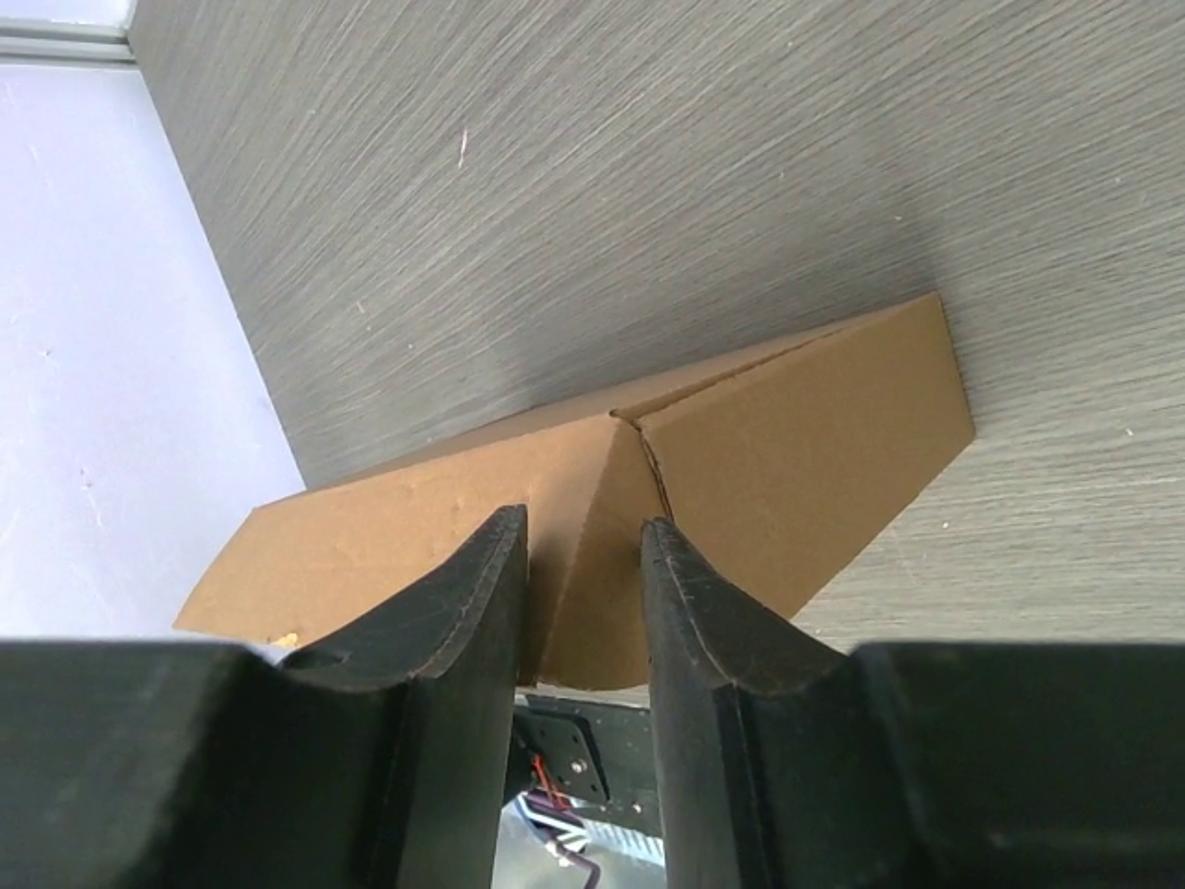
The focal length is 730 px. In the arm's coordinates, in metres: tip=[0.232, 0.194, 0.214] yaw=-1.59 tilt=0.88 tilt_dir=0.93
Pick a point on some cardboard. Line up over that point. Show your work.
Cardboard: pixel (784, 449)
Where the gripper would land: (581, 531)
Offset right in the image ≈ 0.009 m
Offset up in the image ≈ 0.003 m
Image right, in the arm's axes = (cos(yaw), sin(yaw)) = (cos(-1.59), sin(-1.59)) = (-0.019, -1.000)
Image up, in the arm's axes = (-sin(yaw), cos(yaw)) = (1.000, -0.019)
Move = offset right * image right + offset up * image up = 0.009 * (-0.019, -1.000) + 0.003 * (1.000, -0.019) = (0.003, -0.009) m
Target = tip + move = (0.232, 0.194) + (0.003, -0.009) = (0.235, 0.185) m
Length of the move = sqrt(0.003^2 + (-0.009)^2) = 0.009 m
Already lined up (within 0.02 m)? 0.009 < 0.02, so yes
